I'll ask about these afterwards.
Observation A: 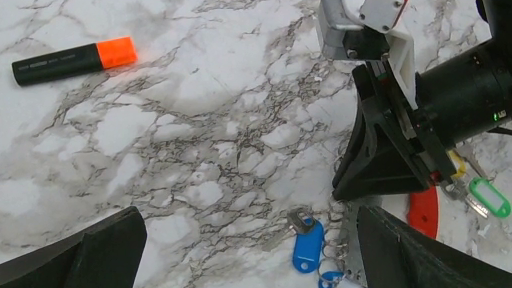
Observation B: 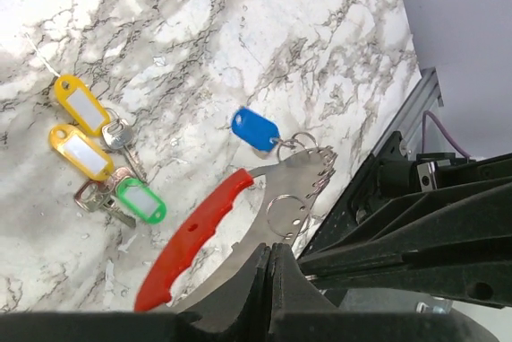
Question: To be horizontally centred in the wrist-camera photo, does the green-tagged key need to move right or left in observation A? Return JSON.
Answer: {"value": "left"}

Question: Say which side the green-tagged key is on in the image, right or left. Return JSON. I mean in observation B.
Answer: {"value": "left"}

